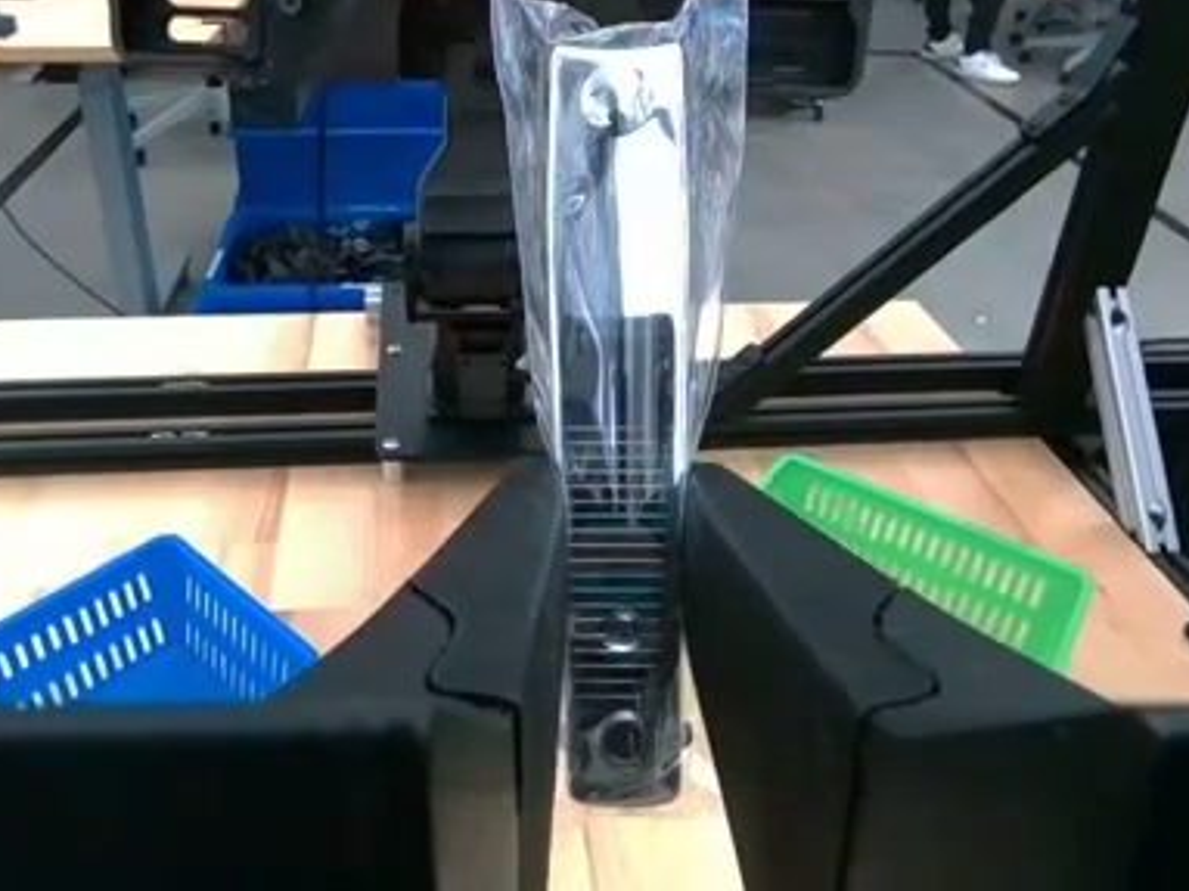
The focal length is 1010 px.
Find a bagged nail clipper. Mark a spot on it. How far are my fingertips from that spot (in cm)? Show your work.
Where the fingertips would meet: at (626, 517), depth ≈ 11.0 cm
Bagged nail clipper: at (625, 94), depth ≈ 10.7 cm
Forward = object depth − fingertip depth = 10.7 − 11.0 = -0.3 cm
Right of the fingertips ≈ 0.0 cm
Down from the fingertips ≈ -4.5 cm
Total distance = √(forward² + right² + down²) = √((-0.3)² + 0.0² + (-4.5)²) = 4.5 cm
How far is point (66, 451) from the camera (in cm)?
57.8
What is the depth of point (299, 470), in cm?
59.1
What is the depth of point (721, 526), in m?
0.087
